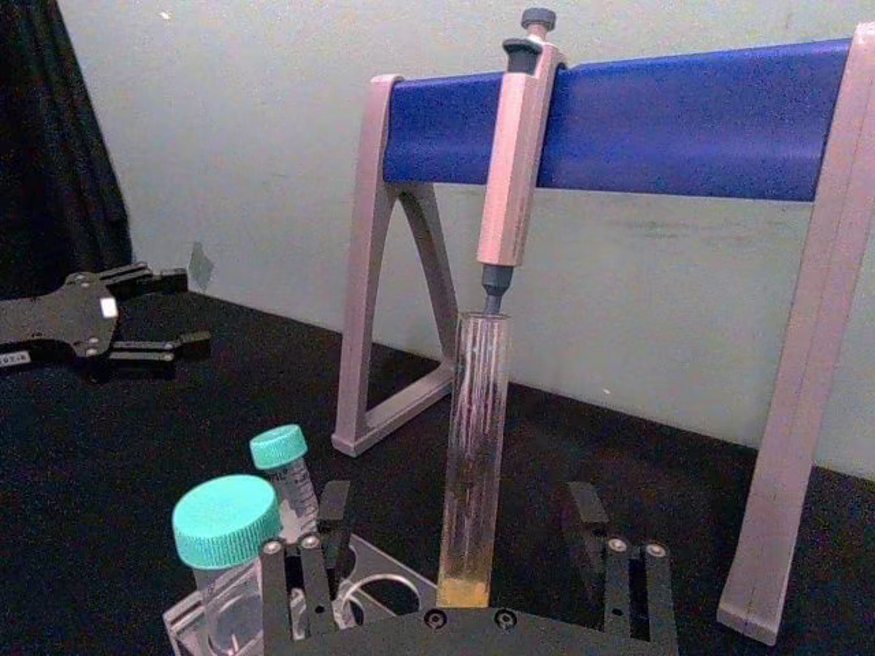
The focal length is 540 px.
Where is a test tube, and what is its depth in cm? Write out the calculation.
Location: (481, 334)
Edges: (447, 458), (499, 462)
Size in pixels = √((499 - 447)² + (462 - 458)²) = 52 px
Real size ≈ 1.7 cm
Distance = focal length · real size / size in pixels = 540 · 1.7 / 52 = 17.7 cm
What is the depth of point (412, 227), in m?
0.44
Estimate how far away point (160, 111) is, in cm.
74.5
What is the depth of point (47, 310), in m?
0.34
